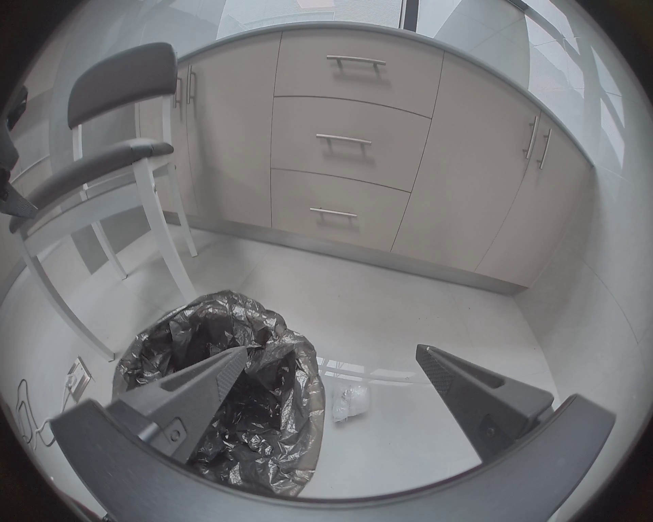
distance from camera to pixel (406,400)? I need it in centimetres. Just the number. 32.4
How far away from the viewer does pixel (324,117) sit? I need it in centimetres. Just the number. 40.5
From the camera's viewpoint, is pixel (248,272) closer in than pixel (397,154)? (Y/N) N
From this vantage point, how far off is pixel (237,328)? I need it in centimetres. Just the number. 19.1
